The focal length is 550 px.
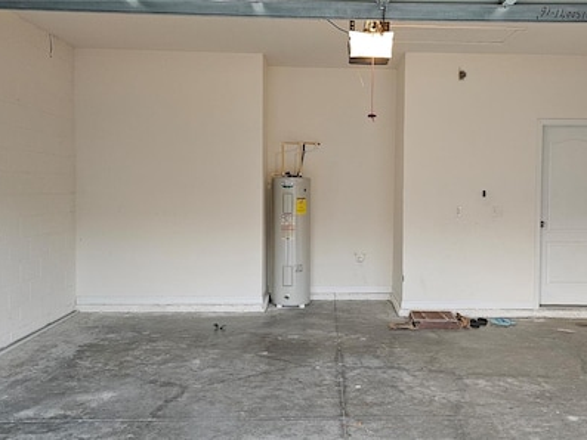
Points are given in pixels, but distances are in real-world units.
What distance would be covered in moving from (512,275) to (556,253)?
0.55 meters

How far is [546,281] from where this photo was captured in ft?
18.8

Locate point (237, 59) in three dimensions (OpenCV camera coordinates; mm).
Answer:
(-595, -1740, 6050)

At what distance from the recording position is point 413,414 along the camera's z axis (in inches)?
128

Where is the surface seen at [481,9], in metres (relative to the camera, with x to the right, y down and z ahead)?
(0.95, -1.07, 2.67)

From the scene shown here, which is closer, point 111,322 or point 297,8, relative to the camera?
point 297,8

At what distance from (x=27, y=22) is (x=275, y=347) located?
3623mm

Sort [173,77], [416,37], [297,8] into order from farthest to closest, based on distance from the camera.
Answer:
[173,77]
[416,37]
[297,8]

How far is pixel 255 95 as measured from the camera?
19.9 ft

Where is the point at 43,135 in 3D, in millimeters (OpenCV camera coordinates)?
(-2340, -805, 5516)

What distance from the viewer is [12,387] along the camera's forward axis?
3977 millimetres

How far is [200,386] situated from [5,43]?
327cm

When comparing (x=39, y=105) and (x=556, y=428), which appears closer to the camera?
(x=556, y=428)

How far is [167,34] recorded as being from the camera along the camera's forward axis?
5.45m

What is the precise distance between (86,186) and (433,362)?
163 inches

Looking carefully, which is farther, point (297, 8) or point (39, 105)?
point (39, 105)

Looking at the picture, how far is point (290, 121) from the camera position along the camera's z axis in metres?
6.62

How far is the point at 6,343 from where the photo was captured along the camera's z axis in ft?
16.0

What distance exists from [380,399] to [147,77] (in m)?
4.33

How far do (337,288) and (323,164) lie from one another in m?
1.53

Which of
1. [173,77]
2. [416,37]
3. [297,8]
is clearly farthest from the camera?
[173,77]

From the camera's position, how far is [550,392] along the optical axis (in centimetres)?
354

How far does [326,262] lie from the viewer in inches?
263
